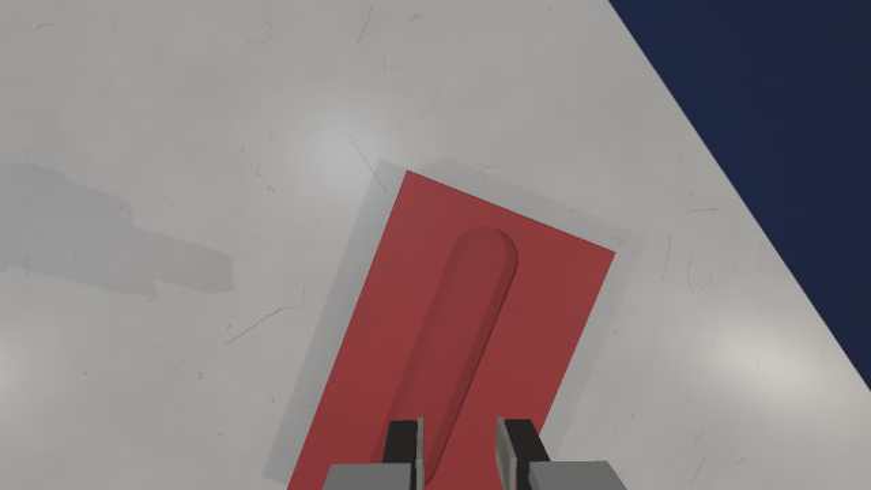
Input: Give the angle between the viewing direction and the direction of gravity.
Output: 6 degrees.
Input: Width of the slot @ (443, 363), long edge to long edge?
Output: 3.4 centimetres.
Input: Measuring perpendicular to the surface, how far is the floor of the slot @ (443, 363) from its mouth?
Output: 0.4 centimetres.
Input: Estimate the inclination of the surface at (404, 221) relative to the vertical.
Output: 90 degrees.
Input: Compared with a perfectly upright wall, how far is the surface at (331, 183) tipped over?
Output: 90 degrees.
